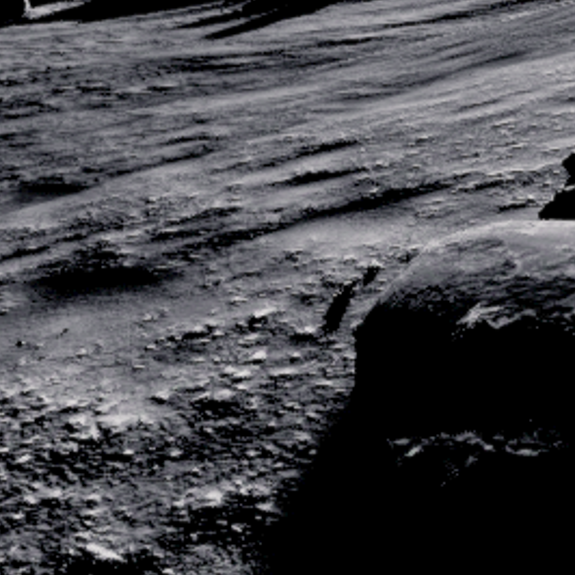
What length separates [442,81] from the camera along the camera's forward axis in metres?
8.85

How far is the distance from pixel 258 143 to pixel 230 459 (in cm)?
597

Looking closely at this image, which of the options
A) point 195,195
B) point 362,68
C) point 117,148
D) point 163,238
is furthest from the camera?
point 362,68

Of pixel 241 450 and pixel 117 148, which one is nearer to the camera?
pixel 241 450

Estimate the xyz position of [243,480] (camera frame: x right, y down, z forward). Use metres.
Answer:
(-0.13, 0.53, 1.92)

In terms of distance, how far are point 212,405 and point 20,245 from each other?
3.90 m

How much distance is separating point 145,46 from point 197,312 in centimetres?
2631

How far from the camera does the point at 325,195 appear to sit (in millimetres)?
4783

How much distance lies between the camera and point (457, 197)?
153 inches

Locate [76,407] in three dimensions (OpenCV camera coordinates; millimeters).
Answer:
(-828, 465, 2612)

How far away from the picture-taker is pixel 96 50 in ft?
91.1

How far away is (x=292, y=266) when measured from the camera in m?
3.51

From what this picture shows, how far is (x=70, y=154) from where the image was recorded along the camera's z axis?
384 inches

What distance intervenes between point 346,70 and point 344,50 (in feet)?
17.1

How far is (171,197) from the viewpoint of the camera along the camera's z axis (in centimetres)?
598

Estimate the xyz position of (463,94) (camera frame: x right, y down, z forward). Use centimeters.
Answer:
(175, -200, 740)

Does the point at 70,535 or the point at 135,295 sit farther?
the point at 135,295

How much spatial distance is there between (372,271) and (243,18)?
120 feet

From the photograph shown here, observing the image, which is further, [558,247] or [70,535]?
[558,247]

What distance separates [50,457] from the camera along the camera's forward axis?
2.30 meters

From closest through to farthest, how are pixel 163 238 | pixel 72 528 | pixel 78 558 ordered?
pixel 78 558 → pixel 72 528 → pixel 163 238

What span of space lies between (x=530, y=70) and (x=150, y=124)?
560 centimetres

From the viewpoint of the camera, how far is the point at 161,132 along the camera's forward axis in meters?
9.84
